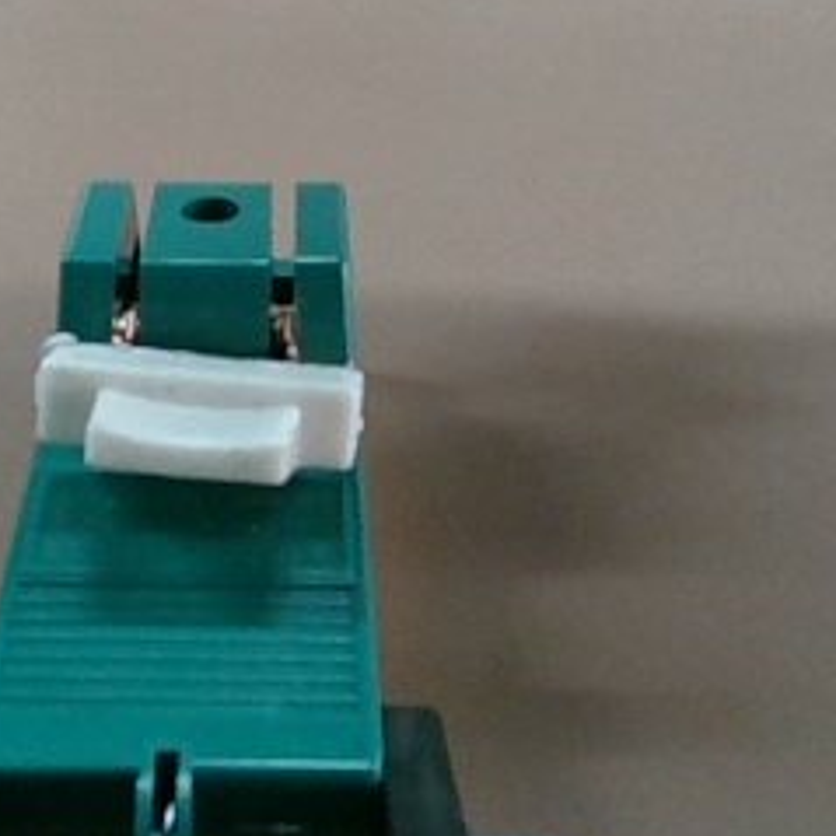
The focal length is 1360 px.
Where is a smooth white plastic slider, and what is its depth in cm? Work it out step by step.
Location: (145, 407)
Opposite edges: (38, 398), (358, 432)
Size in pixels = √((358 − 38)² + (432 − 398)²) = 322 px
Actual size ≈ 3.7 cm
Depth = focal length × actual size / size in pixels = 1360 × 3.7 / 322 = 15.6 cm
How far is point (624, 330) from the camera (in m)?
0.26
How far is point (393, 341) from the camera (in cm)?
26.1
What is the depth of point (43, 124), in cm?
35.3
